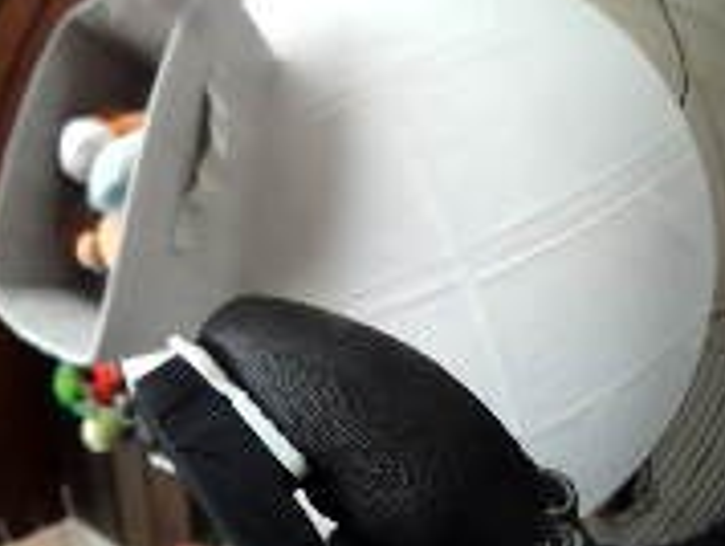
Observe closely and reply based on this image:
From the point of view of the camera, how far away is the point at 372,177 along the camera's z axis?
29.8cm

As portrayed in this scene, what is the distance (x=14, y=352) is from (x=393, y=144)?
3.865ft

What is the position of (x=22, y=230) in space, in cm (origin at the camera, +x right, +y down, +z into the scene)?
(-35.6, -2.7, 20.4)

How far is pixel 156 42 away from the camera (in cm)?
24.8

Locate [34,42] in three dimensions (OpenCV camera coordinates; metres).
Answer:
(-1.075, -0.791, 0.478)

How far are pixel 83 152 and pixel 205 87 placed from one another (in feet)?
0.522

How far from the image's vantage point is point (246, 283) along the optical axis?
0.998 feet

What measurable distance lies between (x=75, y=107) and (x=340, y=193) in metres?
0.332

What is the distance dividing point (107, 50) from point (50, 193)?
0.210 metres

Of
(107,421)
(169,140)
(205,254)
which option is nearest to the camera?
(169,140)

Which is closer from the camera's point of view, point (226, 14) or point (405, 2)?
point (226, 14)

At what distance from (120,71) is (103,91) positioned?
0.041m

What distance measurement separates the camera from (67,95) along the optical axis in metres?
0.212

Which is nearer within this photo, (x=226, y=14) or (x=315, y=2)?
(x=226, y=14)

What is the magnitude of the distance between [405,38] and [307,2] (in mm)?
146

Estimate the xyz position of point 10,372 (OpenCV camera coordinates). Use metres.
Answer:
(-1.016, 0.408, 0.565)

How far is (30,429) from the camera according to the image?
620mm

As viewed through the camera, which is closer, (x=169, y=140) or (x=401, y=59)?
(x=169, y=140)

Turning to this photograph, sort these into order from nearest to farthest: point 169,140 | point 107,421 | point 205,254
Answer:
point 169,140, point 205,254, point 107,421

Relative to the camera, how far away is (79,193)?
26.0 cm

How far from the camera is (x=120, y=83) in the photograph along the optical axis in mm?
273

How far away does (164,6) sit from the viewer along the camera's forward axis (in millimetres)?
201

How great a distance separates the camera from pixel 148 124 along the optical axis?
5.95 inches
